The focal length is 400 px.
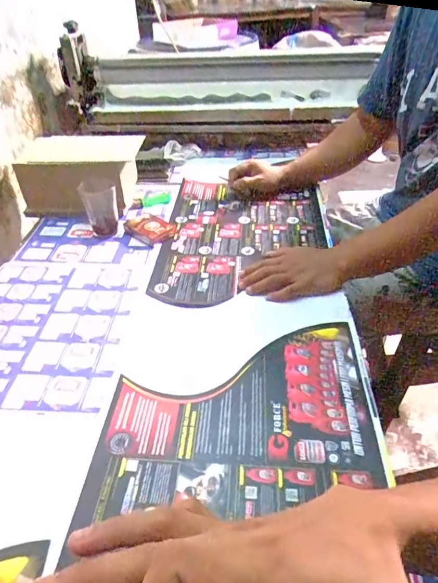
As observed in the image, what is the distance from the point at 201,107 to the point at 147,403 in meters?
0.94

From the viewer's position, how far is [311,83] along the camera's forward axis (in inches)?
44.39

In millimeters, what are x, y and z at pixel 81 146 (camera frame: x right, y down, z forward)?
(-321, -339, 941)

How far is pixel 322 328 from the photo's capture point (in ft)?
1.90

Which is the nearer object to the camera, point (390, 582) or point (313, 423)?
point (390, 582)

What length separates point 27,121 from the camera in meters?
1.01

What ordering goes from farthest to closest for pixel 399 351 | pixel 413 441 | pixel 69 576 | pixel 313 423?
1. pixel 413 441
2. pixel 399 351
3. pixel 313 423
4. pixel 69 576

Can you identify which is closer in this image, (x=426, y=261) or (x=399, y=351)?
(x=426, y=261)

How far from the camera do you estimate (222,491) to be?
0.41m

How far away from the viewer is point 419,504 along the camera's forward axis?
262 mm

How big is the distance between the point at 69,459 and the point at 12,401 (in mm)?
122

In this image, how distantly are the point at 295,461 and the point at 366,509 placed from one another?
0.652 ft

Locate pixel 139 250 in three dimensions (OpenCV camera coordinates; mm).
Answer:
(-150, -78, 763)

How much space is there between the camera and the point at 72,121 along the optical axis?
1.16 meters

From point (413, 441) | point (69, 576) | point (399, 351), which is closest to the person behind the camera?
point (69, 576)

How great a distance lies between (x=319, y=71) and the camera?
1164 millimetres

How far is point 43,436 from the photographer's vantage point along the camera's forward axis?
0.47 m

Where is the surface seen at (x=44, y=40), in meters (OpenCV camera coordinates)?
(-0.466, -0.672, 1.077)

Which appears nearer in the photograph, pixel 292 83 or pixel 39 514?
pixel 39 514

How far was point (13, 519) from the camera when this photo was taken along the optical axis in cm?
40.2

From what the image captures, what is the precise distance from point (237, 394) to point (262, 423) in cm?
5.1

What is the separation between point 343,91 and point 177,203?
66.3 centimetres

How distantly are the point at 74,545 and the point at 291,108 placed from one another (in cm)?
108.1
